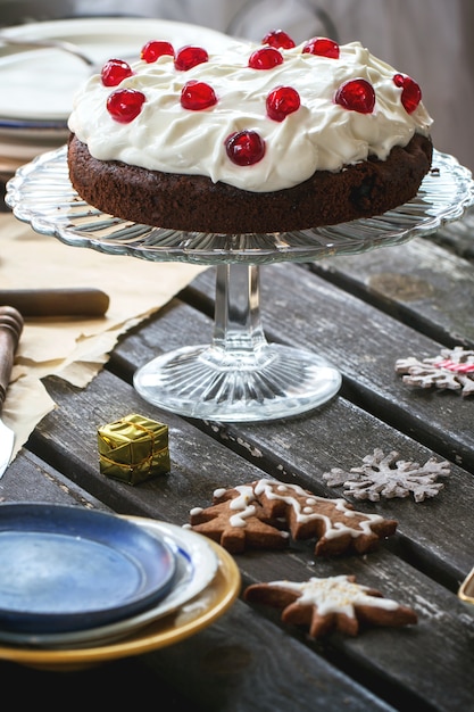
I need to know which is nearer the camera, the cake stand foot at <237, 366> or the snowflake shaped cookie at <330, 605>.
The snowflake shaped cookie.
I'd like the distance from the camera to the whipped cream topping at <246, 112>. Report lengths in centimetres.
111.1 centimetres.
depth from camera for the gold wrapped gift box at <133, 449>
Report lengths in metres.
1.083 metres.
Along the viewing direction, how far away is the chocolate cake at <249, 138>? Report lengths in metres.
1.082 metres.
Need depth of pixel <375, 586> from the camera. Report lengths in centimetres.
99.6 centimetres.
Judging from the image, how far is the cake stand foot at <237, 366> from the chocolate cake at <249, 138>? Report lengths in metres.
0.203 metres.
